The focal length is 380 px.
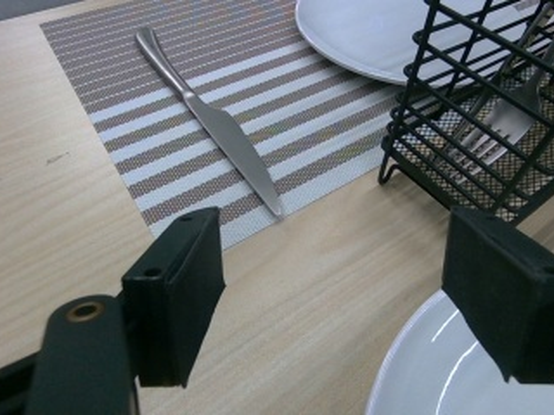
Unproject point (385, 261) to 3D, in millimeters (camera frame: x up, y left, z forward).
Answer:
(-29, -58, 197)

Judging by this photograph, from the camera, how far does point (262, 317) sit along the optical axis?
18.2cm

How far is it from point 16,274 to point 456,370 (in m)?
0.216

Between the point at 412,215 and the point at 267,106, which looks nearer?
the point at 412,215

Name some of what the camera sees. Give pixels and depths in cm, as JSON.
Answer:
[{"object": "glossy round white plate", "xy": [449, 363], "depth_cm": 15.2}]

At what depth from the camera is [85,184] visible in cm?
23.5

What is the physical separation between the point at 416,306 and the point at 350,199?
7.2 centimetres

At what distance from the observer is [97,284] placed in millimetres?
195

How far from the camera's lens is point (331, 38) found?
0.315 m

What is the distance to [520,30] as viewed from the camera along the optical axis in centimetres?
31.2

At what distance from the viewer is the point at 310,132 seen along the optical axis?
257mm

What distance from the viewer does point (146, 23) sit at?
34.9cm

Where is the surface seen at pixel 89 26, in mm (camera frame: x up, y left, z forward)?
(162, 167, 347)

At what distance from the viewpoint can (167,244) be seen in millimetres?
82

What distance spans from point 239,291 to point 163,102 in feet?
0.528

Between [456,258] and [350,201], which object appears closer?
[456,258]

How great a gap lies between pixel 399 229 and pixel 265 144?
10.3 cm

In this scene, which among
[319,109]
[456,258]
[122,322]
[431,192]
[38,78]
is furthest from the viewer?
[38,78]
